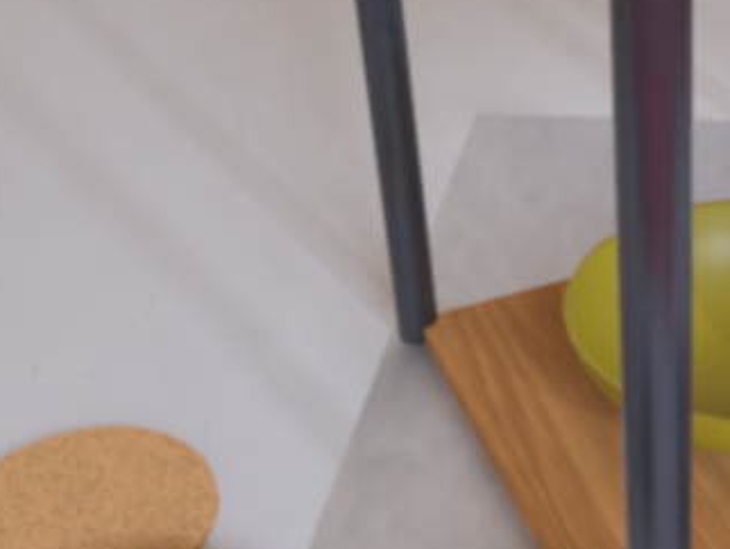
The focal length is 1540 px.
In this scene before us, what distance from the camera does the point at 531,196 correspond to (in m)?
0.75

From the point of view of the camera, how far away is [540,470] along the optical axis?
0.57 meters

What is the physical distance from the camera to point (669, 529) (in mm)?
396

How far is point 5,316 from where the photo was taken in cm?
71.8

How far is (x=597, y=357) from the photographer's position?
58.8cm

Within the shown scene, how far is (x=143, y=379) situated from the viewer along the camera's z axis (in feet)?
2.18

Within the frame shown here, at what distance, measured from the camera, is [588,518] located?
54.9 centimetres

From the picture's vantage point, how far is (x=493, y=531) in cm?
56.0
